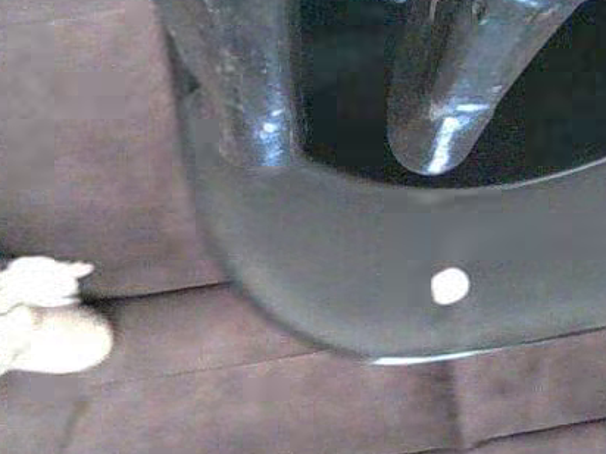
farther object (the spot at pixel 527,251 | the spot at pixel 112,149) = the spot at pixel 112,149
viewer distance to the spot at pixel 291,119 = 3 inches
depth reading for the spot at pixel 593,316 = 13 inches
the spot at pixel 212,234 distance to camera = 12 inches
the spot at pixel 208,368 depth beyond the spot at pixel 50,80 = 12 inches
